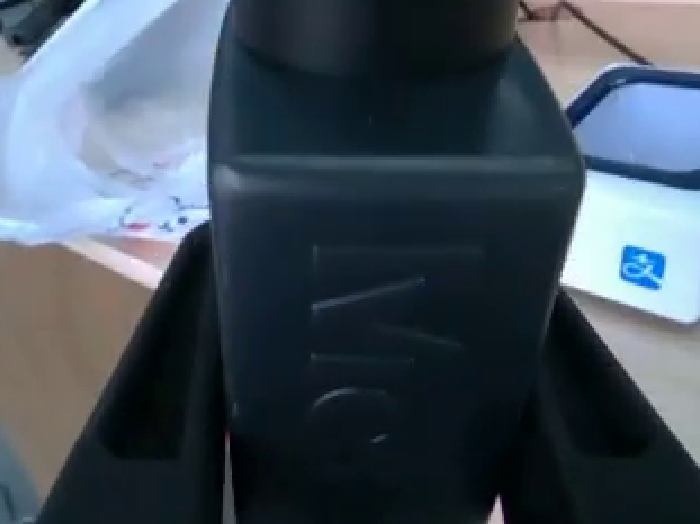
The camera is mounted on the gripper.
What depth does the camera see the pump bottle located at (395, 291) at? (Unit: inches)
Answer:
2.8 inches
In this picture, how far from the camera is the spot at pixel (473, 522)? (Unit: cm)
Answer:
9.5 centimetres
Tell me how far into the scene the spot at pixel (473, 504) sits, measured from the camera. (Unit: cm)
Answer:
9.2 centimetres
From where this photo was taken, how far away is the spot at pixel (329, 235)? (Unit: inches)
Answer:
2.6 inches
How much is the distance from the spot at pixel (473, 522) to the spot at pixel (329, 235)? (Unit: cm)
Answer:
4.9 centimetres
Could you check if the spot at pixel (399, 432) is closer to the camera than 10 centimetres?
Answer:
yes
